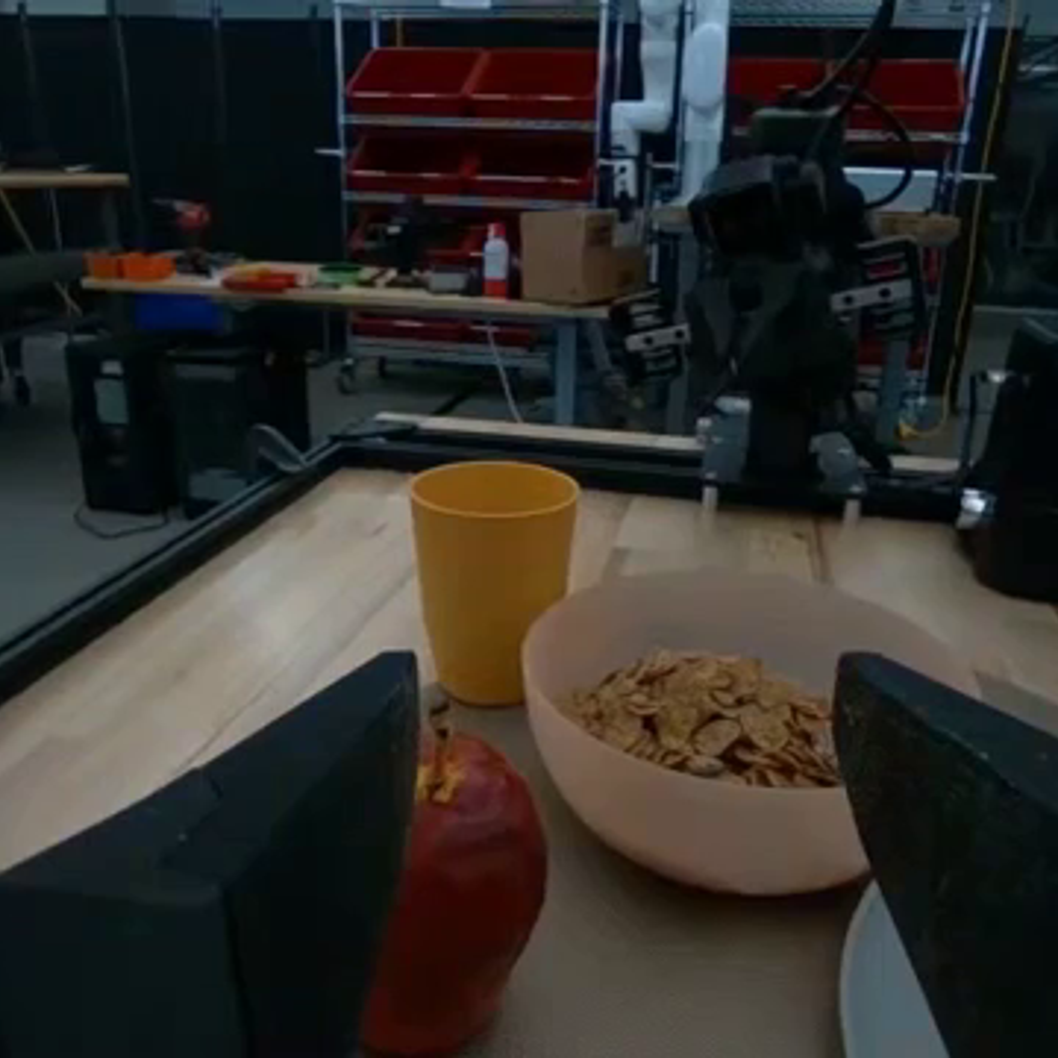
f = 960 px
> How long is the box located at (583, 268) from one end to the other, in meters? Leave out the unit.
0.379
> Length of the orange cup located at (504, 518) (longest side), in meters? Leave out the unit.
0.121
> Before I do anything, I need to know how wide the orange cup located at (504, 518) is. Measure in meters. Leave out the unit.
0.067
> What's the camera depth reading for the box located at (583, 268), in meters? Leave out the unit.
2.807
